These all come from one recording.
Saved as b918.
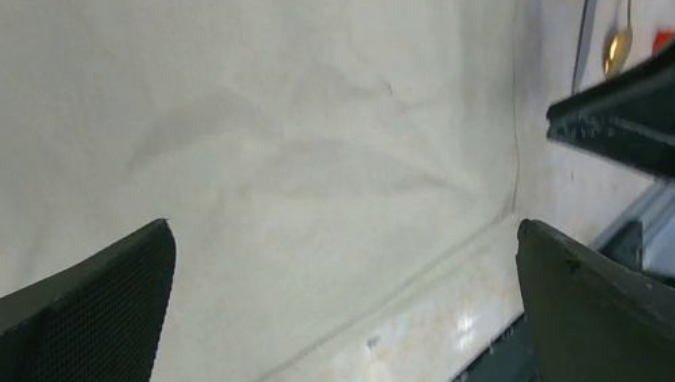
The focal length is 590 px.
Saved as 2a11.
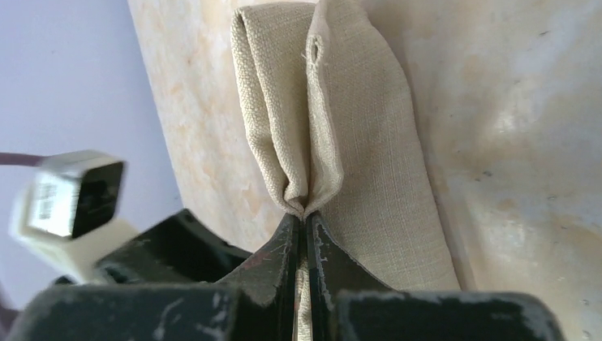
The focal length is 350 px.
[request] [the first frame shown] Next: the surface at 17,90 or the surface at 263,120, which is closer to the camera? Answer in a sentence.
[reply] Between the surface at 17,90 and the surface at 263,120, the one that comes first in depth is the surface at 17,90.
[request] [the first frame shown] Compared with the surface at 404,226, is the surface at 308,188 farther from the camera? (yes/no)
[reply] No
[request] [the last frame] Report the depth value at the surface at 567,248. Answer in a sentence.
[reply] The estimated depth of the surface at 567,248 from the camera is 0.109 metres.
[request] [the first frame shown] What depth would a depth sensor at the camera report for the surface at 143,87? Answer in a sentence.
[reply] Along the camera's viewing axis, the surface at 143,87 is 0.231 metres out.
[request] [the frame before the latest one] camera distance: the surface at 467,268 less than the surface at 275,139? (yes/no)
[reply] No
